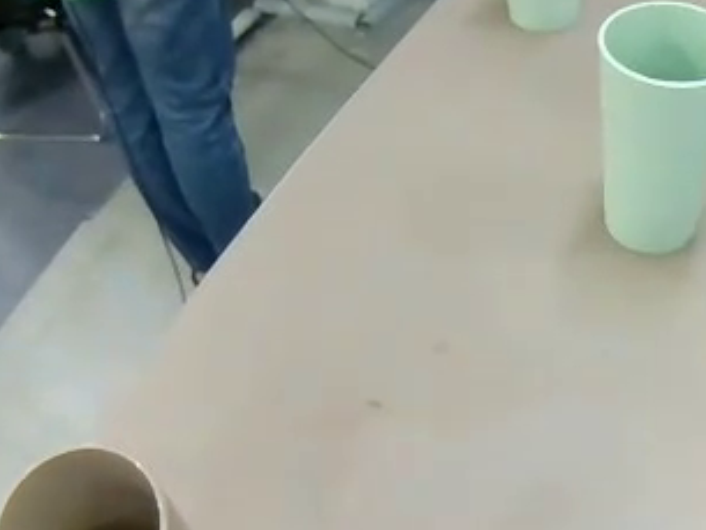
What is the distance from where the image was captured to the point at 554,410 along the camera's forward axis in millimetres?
500

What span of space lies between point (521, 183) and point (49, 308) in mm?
1532

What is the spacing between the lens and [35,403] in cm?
172.4

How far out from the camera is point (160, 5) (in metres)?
1.22

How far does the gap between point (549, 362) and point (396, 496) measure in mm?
131

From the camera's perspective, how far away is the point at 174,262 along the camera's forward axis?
75.25 inches

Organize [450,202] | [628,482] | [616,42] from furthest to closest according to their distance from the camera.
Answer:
[450,202], [616,42], [628,482]

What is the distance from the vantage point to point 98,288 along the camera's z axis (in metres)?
1.90

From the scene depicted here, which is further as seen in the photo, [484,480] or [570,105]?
[570,105]

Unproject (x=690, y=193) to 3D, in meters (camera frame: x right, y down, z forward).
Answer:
(0.216, -0.048, 0.509)

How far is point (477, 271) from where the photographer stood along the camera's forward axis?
0.58 metres

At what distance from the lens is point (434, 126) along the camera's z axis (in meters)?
0.69

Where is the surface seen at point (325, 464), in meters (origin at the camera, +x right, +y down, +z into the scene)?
(-0.019, 0.121, 0.506)

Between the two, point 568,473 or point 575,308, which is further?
point 575,308

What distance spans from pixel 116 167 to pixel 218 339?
1710mm

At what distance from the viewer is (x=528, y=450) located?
1.595 ft

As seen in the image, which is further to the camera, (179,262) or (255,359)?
(179,262)

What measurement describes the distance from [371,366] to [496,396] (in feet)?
0.28

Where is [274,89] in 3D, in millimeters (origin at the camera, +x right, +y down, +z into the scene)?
(-220, -470, 2227)

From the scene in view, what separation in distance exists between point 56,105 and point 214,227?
1.11 m

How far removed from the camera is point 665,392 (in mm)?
492

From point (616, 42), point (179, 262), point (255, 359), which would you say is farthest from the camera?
point (179, 262)

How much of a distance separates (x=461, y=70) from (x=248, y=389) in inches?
13.80
